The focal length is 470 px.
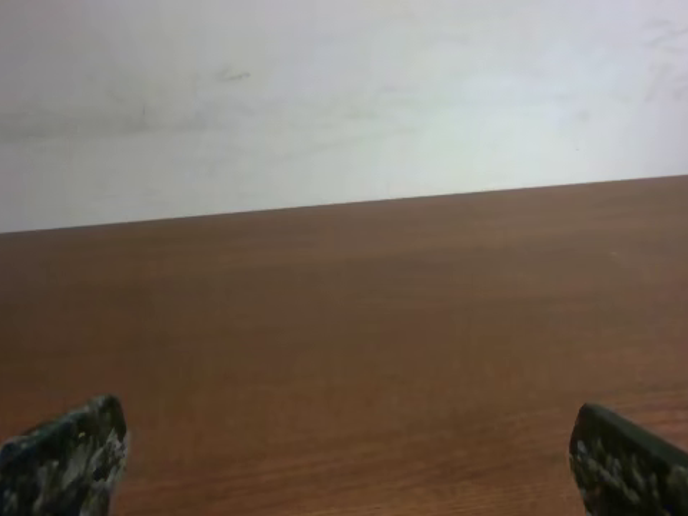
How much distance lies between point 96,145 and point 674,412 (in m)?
0.636

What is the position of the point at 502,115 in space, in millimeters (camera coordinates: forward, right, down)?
(602, 208, -187)

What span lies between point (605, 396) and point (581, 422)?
268 millimetres

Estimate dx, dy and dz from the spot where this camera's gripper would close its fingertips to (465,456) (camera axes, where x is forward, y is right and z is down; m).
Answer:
(0.187, 0.073, 0.088)

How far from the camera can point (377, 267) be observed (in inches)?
19.19

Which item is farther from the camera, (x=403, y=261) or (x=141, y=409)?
(x=403, y=261)

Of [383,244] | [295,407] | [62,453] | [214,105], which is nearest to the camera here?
[62,453]

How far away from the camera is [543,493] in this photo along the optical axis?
258mm

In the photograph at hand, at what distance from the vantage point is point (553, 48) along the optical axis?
567mm

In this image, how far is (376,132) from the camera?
0.597m

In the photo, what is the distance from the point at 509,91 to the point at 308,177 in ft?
0.922

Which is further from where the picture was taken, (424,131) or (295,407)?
(424,131)

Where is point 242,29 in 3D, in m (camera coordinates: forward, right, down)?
(0.527, -0.114, -0.258)

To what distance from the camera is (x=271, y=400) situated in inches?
13.05

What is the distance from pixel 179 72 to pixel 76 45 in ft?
0.361

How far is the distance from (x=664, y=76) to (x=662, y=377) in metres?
0.464

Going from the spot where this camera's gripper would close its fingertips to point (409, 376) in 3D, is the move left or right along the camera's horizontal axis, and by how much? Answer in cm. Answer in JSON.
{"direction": "right", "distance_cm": 4.7}

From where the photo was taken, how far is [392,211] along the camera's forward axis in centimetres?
60.7

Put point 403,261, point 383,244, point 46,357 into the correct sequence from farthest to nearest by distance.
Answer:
point 383,244 > point 403,261 > point 46,357

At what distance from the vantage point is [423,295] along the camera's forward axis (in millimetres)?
436

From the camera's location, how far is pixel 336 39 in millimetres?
542

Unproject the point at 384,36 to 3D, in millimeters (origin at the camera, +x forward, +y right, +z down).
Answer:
(545, 48, -260)

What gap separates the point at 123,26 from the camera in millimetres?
515

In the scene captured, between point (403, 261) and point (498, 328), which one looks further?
point (403, 261)

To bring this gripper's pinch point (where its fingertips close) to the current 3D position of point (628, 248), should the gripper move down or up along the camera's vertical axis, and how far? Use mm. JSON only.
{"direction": "up", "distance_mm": 44}

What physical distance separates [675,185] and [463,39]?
37.5cm

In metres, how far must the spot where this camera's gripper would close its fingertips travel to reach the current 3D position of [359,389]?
0.249
